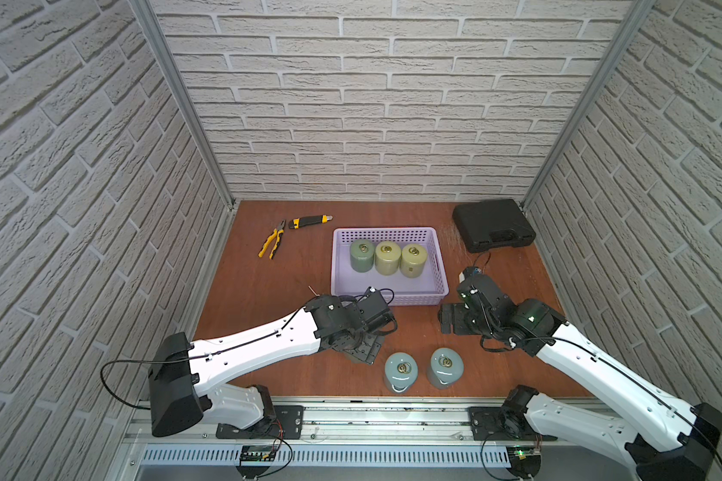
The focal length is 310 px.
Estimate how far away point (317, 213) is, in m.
1.19
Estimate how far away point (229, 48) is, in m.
0.84
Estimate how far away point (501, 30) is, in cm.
80.1
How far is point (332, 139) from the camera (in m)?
1.06
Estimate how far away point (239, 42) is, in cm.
82.1
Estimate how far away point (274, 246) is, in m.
1.08
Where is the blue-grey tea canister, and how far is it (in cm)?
(402, 369), 74.6 cm
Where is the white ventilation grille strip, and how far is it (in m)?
(224, 455), 0.715 m
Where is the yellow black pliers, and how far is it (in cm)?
(279, 231), 111.7 cm
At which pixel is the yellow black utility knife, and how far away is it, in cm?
(296, 223), 113.8 cm
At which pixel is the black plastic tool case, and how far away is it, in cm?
(482, 226), 107.3 cm
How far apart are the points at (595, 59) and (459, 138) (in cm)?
40.3
